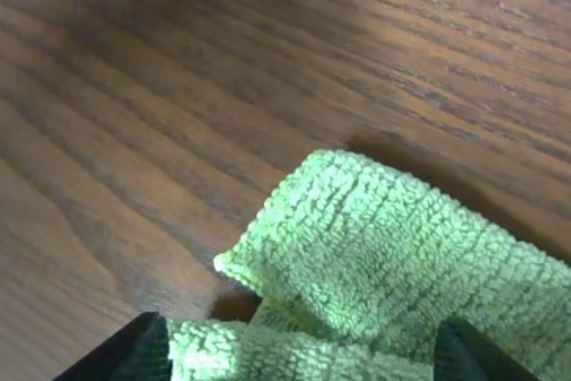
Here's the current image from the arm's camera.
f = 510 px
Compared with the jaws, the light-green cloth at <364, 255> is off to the right.
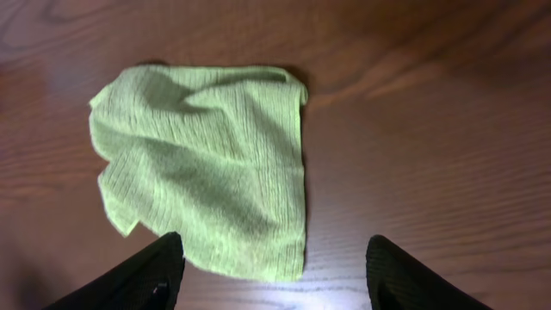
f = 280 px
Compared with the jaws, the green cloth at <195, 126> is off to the left.
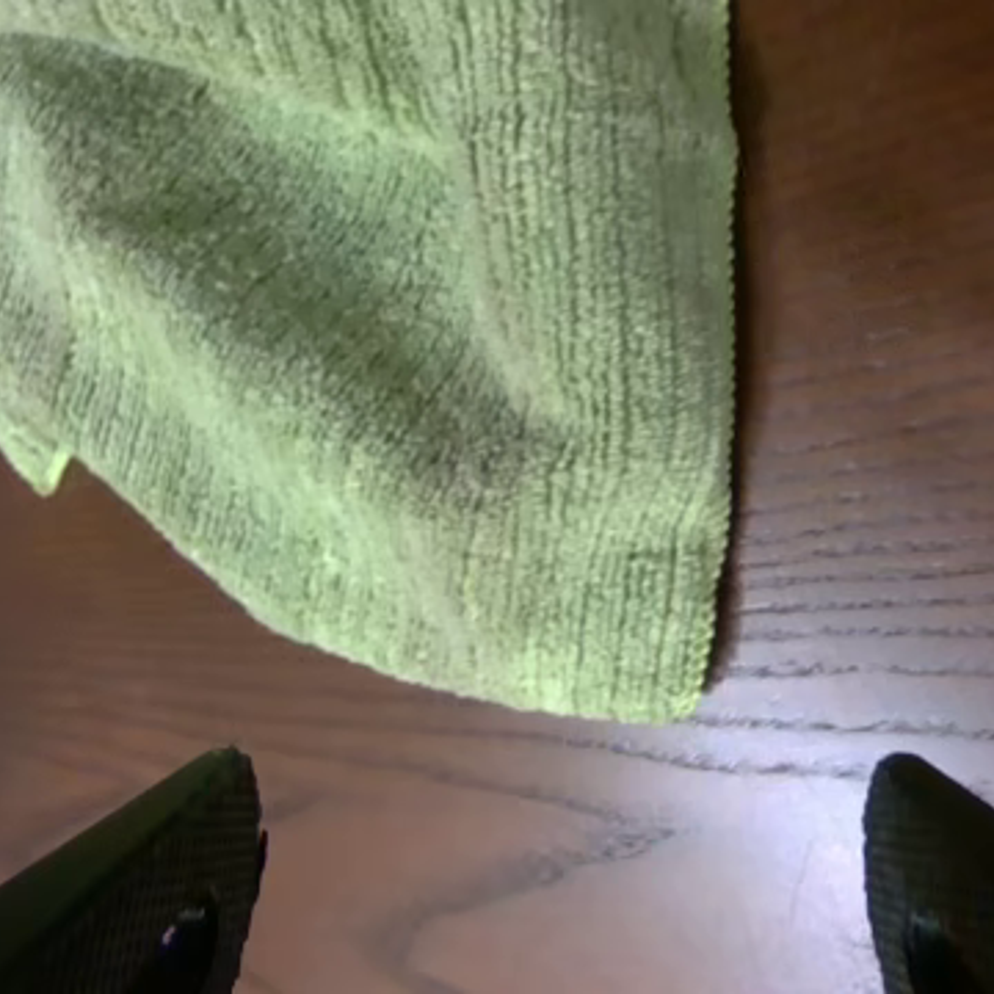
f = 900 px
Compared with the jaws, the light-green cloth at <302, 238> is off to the left.
